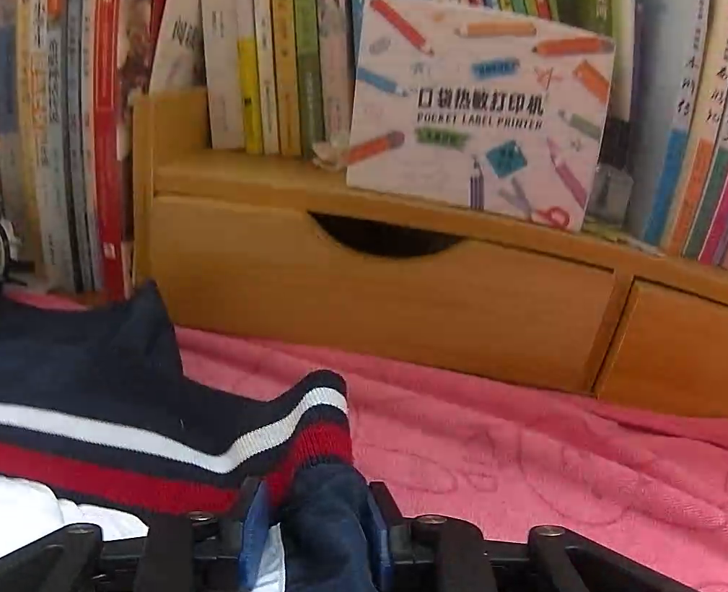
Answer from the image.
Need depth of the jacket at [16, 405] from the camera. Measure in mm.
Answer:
163
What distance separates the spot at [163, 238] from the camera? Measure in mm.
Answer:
259
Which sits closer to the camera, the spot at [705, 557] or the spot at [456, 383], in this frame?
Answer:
spot at [705, 557]
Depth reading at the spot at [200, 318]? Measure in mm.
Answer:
272
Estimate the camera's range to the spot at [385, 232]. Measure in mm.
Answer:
255
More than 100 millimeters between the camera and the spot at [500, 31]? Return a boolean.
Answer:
true
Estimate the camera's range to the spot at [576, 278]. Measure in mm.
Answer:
249
